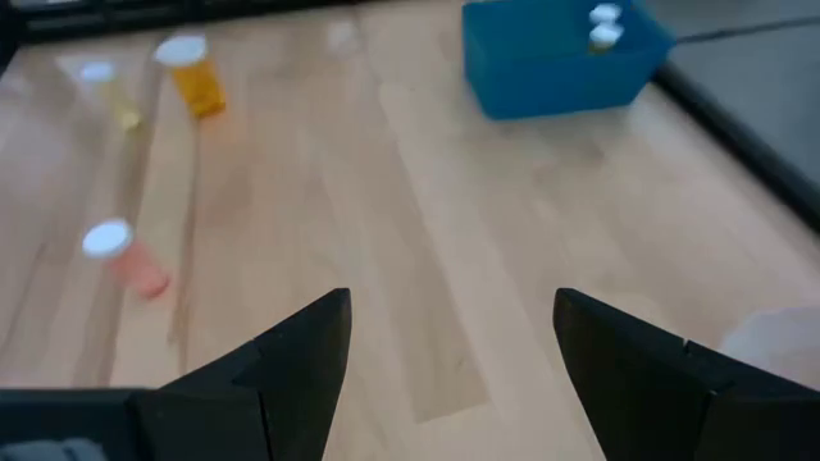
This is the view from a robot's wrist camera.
Estimate how far the small pale pink bottle sits to the left or right of the gripper tips. [mm] left by 199 mm
How far into the scene is the small pale pink bottle, counting from the camera? [mm] roughly 258 mm
